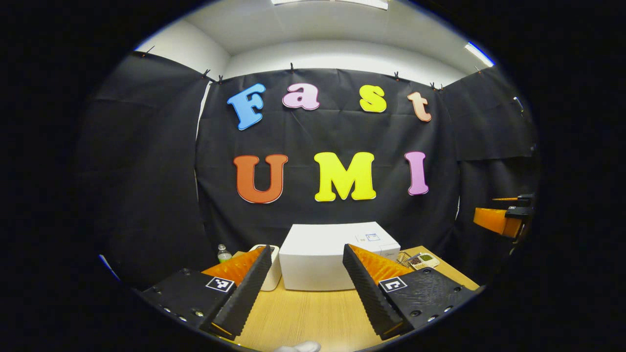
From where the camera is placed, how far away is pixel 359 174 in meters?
0.820

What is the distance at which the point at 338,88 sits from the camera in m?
0.810

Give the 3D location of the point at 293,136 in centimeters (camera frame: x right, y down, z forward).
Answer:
(-9.9, -26.1, 81.3)

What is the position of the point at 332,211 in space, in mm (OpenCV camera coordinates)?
(115, 202, 824)

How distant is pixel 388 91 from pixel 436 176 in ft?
2.345

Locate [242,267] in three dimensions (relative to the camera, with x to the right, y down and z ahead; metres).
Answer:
(-0.053, 0.077, 0.093)

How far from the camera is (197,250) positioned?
25.58 inches

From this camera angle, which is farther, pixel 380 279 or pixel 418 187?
pixel 418 187

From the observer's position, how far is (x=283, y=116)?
2.651 ft

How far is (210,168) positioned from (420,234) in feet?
4.522

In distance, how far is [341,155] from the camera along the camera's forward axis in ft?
2.688

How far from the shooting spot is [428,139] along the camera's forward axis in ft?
2.523

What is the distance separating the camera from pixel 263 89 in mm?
794

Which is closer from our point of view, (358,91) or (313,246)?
(313,246)

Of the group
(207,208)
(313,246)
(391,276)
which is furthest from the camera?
(207,208)

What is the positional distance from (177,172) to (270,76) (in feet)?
2.893

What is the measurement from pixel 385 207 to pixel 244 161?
32.84 inches

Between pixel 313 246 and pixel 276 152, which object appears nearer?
pixel 313 246

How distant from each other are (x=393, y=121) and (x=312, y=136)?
52.0cm

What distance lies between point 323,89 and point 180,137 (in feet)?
2.937

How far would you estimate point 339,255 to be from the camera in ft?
1.322

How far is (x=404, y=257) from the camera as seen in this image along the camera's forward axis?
59.4 centimetres

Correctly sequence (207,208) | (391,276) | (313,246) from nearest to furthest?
(391,276)
(313,246)
(207,208)
